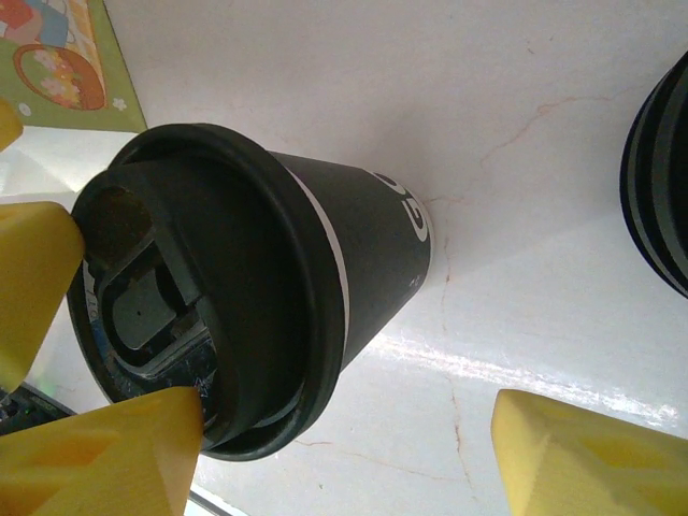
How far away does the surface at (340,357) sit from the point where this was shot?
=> 9.4cm.
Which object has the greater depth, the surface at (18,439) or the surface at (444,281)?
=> The surface at (444,281).
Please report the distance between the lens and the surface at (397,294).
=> 13.8cm.
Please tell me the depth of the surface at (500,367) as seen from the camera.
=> 18.0cm.
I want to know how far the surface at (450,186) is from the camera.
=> 17.7cm.
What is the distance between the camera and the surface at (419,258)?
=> 16.1cm.
